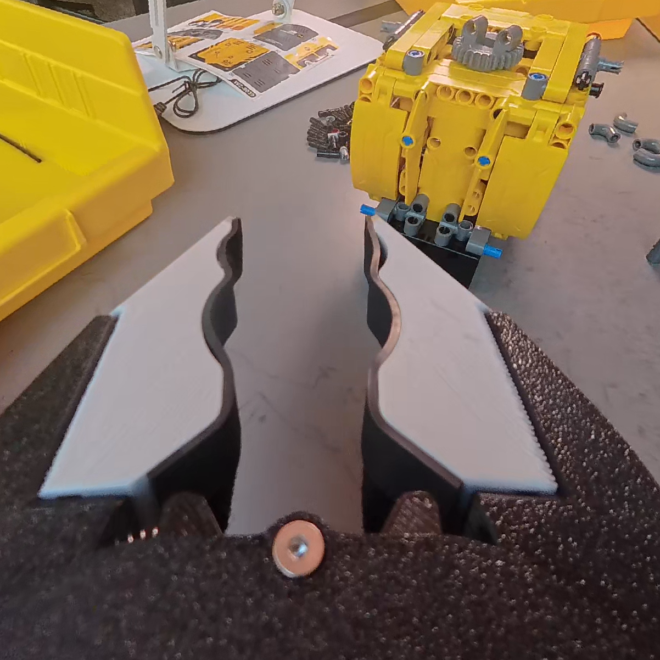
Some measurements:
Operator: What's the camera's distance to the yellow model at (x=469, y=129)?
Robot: Depth: 181 mm.
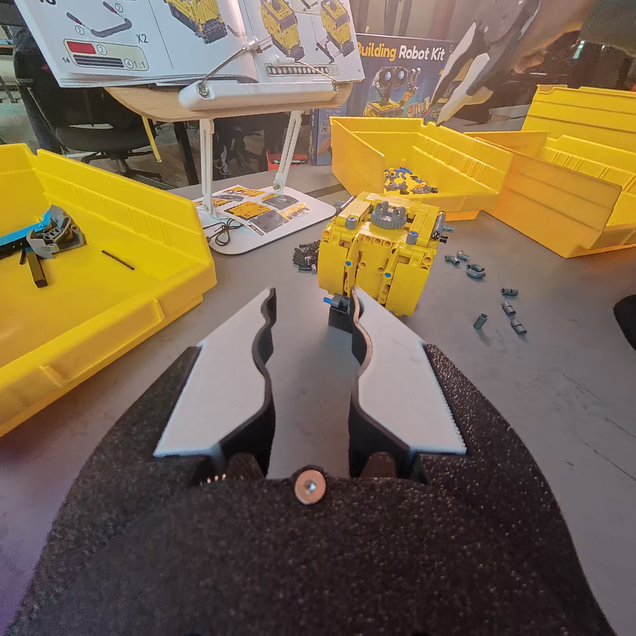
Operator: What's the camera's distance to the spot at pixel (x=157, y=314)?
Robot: Depth: 219 mm.
